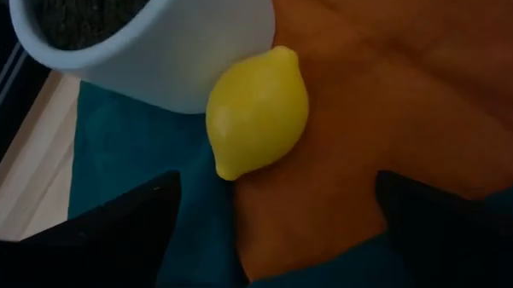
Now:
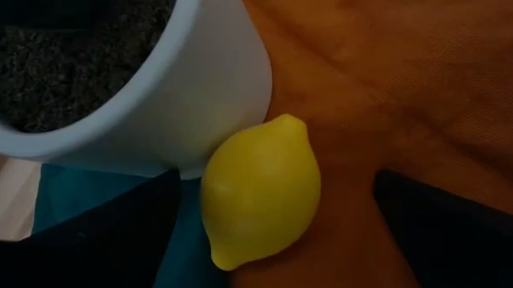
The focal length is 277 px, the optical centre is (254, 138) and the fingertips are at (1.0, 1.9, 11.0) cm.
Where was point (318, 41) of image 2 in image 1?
out of view
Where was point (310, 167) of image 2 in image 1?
[299, 91]
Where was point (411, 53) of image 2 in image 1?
out of view
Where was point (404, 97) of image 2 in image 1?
[388, 30]
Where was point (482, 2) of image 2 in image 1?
out of view
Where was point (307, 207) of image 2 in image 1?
[297, 123]
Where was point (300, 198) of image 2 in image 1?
[290, 114]
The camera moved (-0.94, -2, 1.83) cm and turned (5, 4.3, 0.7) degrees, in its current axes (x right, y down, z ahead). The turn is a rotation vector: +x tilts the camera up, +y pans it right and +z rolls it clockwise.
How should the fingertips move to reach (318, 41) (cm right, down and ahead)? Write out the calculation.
Match in image 1: out of view, so can't triangulate
Depth ≈ 12.4 cm
Right of the camera = (x - centre x) · depth / focal length = (318 - 254) · 12.4 / 277 = 2.9 cm
Down from the camera = (y - centre y) · depth / focal length = (41 - 138) · 12.4 / 277 = -4.3 cm
From the fingertips = (right, down, depth) - fingertips = (2.9, -4.3, 12.4) - (1.0, 1.9, 11.0) = (1.9, -6.2, 1.4) cm
Between the fingers? no
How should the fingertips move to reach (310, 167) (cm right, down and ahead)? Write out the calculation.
Match in image 1: (299, 91)
Lens distortion: small
With the camera's turn undone = (299, 91) rotated by (-5, -4.3, -0.7) degrees = (277, 115)
Parallax in y = 115 - 167 = -52 px
Pixels from centre = 115 - 138 = -23 px
Depth = (focal length · move down - pixels from centre · move ahead) / parallax = (277 · (-2) - (-23) · 1.83) / (-52) = (-554 - (-42.09)) / (-52) = -511.91 / (-52) = 9.8 cm
Right of the camera = (x - centre x) · depth / focal length = (310 - 254) · 9.8 / 277 = 2.0 cm
Down from the camera = (y - centre y) · depth / focal length = (167 - 138) · 9.8 / 277 = 1.0 cm
From the fingertips = (right, down, depth) - fingertips = (2.0, 1.0, 9.8) - (1.0, 1.9, 11.0) = (1.0, -0.9, -1.2) cm
Between the fingers? maybe
